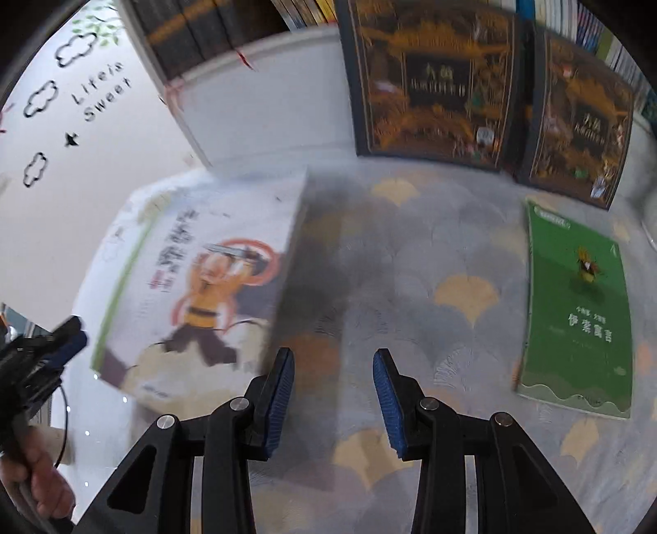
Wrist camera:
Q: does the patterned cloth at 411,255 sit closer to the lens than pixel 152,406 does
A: nope
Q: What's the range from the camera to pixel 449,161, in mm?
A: Around 277 millimetres.
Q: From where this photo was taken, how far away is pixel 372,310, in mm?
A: 210 millimetres from the camera.
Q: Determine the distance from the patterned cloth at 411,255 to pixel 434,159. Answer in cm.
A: About 16 centimetres apart.
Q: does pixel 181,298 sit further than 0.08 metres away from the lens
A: yep
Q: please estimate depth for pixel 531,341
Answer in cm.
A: About 17 centimetres.
